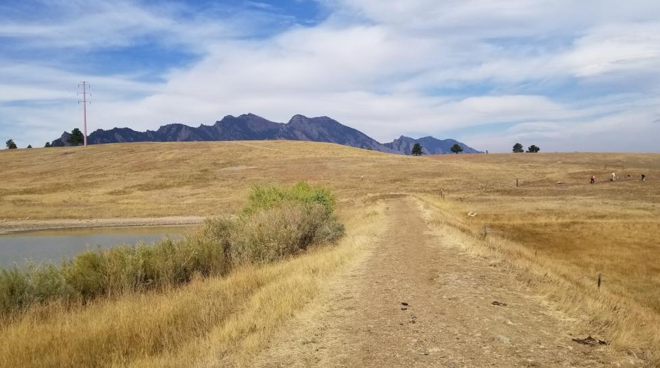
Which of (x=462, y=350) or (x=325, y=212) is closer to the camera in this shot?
(x=462, y=350)

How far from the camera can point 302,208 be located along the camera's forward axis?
22.2 m

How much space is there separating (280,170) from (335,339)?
226ft

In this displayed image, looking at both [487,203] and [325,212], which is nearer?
[325,212]

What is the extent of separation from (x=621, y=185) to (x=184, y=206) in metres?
54.9

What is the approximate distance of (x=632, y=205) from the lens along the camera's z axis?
130 feet

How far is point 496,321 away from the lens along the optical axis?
7.66m

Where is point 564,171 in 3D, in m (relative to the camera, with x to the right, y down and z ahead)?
(38.27, -2.10, 69.12)

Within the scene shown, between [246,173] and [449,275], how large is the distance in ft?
218

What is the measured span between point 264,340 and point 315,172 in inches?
2603

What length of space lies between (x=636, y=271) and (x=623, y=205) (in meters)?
22.6

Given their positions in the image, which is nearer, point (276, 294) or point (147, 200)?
point (276, 294)

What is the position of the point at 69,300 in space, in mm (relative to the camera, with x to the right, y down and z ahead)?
(-6428, 2881, 10438)

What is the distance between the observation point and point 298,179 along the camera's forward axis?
6706 centimetres

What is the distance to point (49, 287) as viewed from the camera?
33.9 ft

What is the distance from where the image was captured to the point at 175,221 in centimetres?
4884

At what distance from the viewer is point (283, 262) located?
49.0ft

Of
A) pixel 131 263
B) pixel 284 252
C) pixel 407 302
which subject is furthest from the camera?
pixel 284 252

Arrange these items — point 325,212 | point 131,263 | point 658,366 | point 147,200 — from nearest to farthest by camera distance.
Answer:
point 658,366 < point 131,263 < point 325,212 < point 147,200

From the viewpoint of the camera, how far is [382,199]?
46219 millimetres

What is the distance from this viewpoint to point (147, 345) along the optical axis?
22.6 feet

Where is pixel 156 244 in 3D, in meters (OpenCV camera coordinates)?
(-5.85, 2.03, 14.27)

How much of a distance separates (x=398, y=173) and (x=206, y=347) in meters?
65.2
